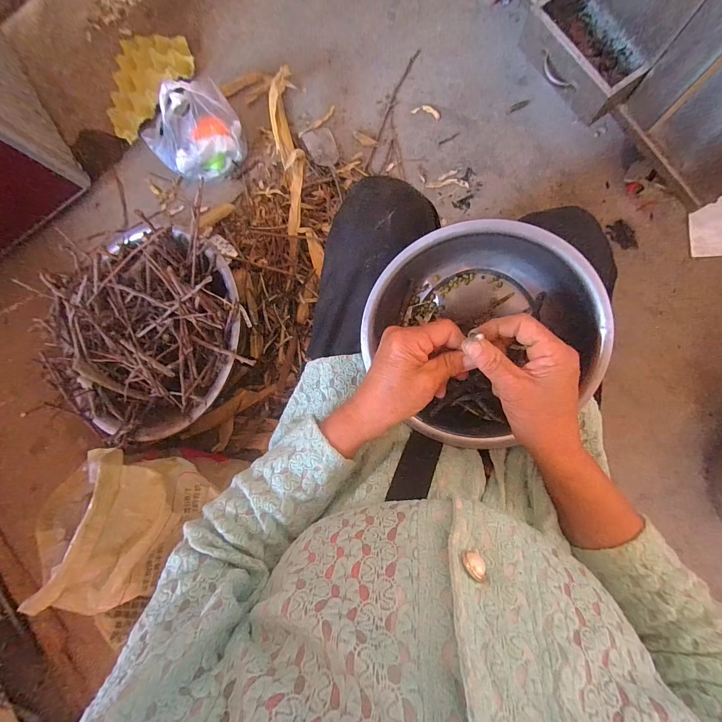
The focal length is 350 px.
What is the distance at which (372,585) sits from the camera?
20.9cm

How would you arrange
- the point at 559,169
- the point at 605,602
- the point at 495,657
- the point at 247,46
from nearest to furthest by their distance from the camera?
the point at 495,657
the point at 605,602
the point at 559,169
the point at 247,46

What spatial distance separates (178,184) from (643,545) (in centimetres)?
97.6

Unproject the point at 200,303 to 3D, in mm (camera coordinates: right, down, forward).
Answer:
(-279, -100, 610)

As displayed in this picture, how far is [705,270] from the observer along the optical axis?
689 millimetres

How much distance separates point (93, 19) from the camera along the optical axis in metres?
0.819

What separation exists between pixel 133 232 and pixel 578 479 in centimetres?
80.2

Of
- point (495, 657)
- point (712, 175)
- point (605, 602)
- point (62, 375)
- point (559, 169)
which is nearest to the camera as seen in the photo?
point (495, 657)

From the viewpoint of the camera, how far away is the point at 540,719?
15.4 centimetres

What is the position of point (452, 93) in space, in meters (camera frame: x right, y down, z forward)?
(0.199, -0.578, 0.757)

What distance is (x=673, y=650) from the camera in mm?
249

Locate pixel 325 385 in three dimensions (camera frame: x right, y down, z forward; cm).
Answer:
(-3.7, 2.5, 36.0)

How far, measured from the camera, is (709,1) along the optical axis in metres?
0.437

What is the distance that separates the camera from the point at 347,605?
0.656 feet

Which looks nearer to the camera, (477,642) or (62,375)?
(477,642)

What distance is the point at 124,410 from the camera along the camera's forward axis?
0.663 m

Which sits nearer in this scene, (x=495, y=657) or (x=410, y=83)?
(x=495, y=657)

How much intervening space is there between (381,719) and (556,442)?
19.9 cm

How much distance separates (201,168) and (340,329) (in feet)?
2.091

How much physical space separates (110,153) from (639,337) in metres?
1.193

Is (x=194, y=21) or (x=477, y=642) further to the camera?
(x=194, y=21)

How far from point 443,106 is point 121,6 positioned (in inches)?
31.12

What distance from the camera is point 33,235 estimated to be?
75.6 cm
